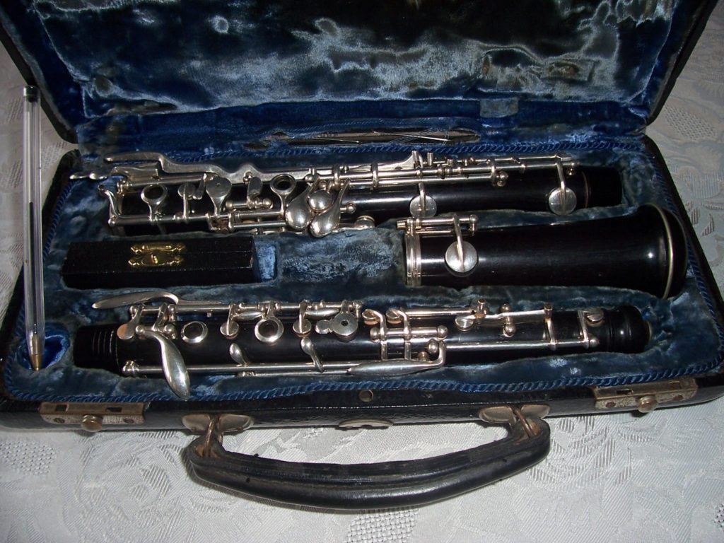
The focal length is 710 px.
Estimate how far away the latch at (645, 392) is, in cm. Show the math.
Edge pixels: (594, 403), (697, 390)
Real size: about 4.2 cm
Size in pixels = sqrt((697 - 594)^2 + (403 - 390)^2) = 104 px
Depth = focal length * real size / size in pixels = 710 * 4.2 / 104 = 28.7 cm
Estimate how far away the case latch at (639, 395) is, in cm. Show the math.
Edge pixels: (594, 403), (697, 390)
Real size: about 4.2 cm
Size in pixels = sqrt((697 - 594)^2 + (403 - 390)^2) = 104 px
Depth = focal length * real size / size in pixels = 710 * 4.2 / 104 = 28.7 cm
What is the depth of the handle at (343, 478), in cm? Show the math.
Edge pixels: (183, 460), (550, 448)
Real size: about 14.6 cm
Size in pixels = sqrt((550 - 183)^2 + (460 - 448)^2) = 367 px
Depth = focal length * real size / size in pixels = 710 * 14.6 / 367 = 28.2 cm
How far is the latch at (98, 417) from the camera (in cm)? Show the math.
Edge pixels: (40, 415), (144, 415)
Real size: about 4.2 cm
Size in pixels = 144 - 40 = 104 px
Depth = focal length * real size / size in pixels = 710 * 4.2 / 104 = 28.7 cm
